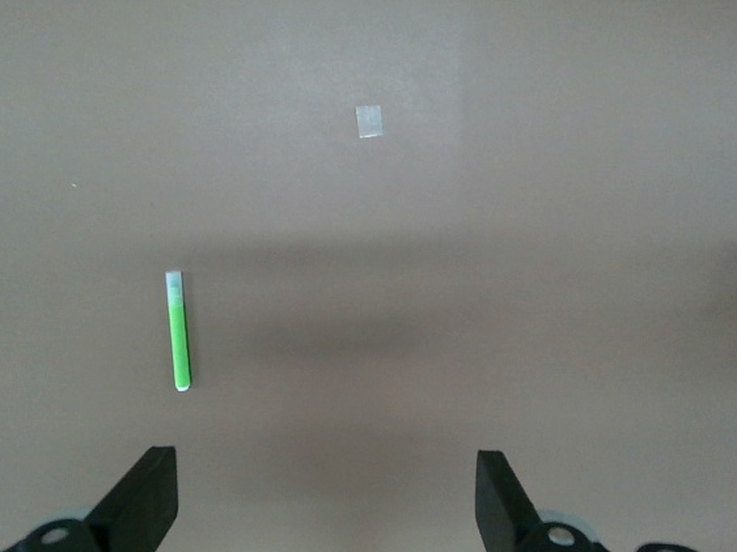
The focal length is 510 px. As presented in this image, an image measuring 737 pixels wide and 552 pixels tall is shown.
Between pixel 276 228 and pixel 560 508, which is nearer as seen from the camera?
pixel 276 228

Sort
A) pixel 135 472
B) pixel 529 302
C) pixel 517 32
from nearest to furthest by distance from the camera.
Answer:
pixel 135 472 < pixel 517 32 < pixel 529 302

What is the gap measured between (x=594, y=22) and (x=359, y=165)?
0.271 m

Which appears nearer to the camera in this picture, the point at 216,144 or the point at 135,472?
the point at 135,472

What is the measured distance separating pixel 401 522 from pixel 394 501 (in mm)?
30

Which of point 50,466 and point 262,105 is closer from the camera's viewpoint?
point 262,105

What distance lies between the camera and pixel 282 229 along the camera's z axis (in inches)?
20.74

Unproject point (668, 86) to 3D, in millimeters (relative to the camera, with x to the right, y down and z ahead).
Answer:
(305, -192, 513)

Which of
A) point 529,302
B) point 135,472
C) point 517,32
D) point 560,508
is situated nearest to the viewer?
point 135,472

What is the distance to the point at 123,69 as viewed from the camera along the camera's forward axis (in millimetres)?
484

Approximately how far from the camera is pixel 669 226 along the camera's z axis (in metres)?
0.546

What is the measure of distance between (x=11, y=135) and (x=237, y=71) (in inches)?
9.26

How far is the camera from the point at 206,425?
1.875 feet

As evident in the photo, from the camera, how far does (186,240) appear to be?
1.720 feet

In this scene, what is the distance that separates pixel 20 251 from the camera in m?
0.518

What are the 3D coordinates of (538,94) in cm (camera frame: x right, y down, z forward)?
(17.1, -18.3, 50.9)

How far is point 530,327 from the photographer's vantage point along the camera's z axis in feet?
1.849

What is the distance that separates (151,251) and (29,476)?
0.308 metres

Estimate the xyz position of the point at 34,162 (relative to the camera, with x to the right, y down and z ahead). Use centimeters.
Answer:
(-33.6, -11.4, 49.9)

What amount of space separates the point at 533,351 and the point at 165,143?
0.450m

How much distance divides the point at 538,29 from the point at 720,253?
0.314 m

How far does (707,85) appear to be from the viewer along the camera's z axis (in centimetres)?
51.5

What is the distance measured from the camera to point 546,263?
548 millimetres
